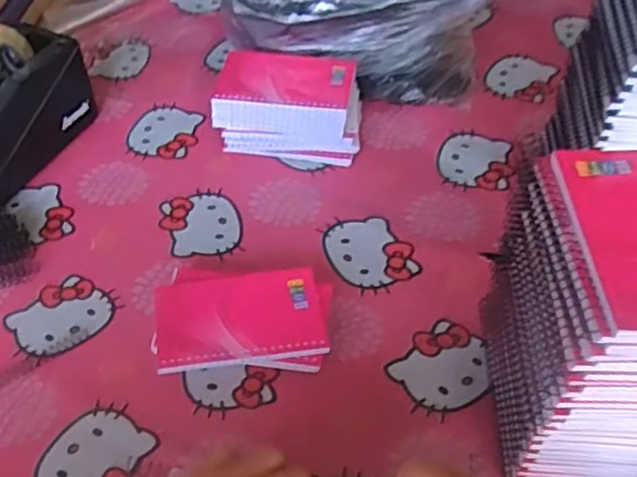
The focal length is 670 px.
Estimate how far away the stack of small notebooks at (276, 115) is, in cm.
66.8
